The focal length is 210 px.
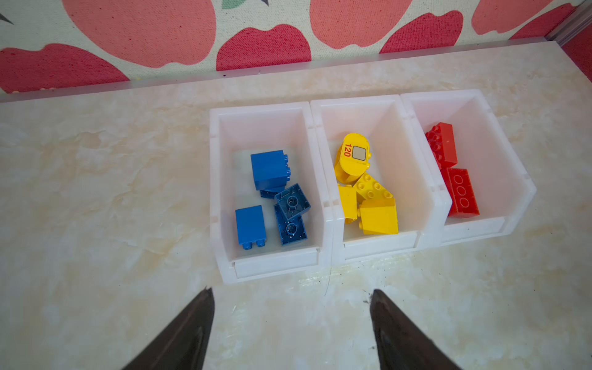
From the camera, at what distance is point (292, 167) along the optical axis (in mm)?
312

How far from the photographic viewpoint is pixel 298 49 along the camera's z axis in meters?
0.396

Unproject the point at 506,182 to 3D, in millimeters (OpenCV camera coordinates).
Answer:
(268, 2, 259)

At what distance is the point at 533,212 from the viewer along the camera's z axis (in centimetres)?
31.5

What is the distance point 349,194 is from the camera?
0.267 meters

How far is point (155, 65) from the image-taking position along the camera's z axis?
36.1cm

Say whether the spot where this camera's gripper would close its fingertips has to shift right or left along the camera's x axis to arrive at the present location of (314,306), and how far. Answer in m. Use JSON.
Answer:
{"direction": "right", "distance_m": 0.028}

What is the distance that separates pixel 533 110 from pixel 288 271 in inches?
20.82

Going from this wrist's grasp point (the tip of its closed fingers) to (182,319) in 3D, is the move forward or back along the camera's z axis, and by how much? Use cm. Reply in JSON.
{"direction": "back", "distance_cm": 2.0}

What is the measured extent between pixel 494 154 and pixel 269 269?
0.317 metres

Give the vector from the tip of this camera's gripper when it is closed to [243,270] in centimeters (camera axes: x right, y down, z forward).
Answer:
(-5.2, 3.8, 12.7)

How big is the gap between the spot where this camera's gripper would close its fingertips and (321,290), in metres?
0.183

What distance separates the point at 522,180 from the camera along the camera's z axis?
244 millimetres

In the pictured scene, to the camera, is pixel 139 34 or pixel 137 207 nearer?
pixel 137 207

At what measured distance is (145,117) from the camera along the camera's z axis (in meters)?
0.325

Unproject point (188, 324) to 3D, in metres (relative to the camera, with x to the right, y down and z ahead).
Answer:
(-0.036, 0.047, 0.073)

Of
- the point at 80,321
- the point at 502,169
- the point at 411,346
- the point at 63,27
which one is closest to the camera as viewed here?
the point at 411,346

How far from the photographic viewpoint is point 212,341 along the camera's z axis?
0.756ft

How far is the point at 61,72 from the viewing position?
0.337 metres

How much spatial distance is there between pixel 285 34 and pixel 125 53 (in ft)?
0.871

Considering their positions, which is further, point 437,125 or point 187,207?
point 437,125

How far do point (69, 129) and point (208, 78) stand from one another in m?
0.219

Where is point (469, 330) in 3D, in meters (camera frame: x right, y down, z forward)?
(0.216, 0.171, 0.252)

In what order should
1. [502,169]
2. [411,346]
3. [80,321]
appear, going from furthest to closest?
[502,169]
[80,321]
[411,346]

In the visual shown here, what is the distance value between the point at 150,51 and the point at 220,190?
291 mm

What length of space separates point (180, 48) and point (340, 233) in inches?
14.77
